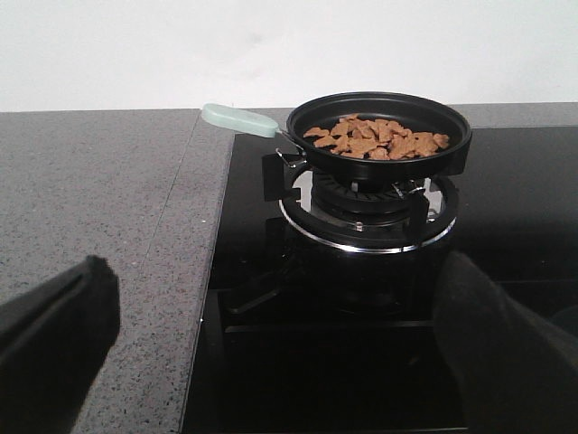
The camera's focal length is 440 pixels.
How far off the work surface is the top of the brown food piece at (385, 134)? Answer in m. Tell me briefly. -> Its top is 0.081 m up.
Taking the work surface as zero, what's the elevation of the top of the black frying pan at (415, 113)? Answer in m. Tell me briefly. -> It reaches 0.119 m.
